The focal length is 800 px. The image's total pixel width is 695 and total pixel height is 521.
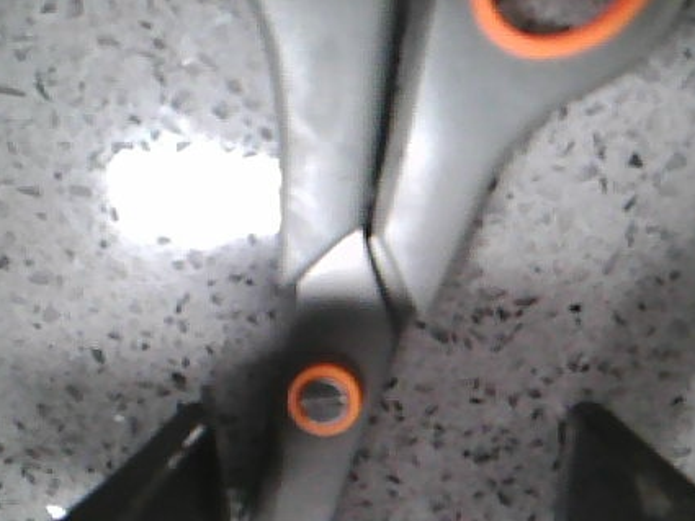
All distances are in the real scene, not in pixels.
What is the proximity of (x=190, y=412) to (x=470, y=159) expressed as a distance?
0.167 feet

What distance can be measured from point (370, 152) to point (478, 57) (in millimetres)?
19

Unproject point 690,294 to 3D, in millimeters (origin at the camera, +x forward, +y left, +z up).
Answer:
(119, -52, -5)

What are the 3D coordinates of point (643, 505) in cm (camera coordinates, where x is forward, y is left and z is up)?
(8.4, -3.1, -2.6)

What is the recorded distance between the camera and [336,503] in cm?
12.9

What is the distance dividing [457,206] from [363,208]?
13 millimetres

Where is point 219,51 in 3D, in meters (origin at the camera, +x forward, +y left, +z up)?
(0.117, 0.018, 0.030)

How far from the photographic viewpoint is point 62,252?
4.95 inches

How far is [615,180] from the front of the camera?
11.6 centimetres

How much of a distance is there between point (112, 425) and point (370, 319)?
0.047m

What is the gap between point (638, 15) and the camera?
10.0cm

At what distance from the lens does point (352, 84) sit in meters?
0.106

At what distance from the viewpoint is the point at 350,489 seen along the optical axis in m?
0.131

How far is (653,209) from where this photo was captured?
116mm

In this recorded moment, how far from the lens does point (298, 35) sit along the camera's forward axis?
106 millimetres

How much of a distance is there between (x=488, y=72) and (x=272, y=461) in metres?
0.067

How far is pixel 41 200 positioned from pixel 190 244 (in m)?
0.023

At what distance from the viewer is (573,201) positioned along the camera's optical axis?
0.117 meters
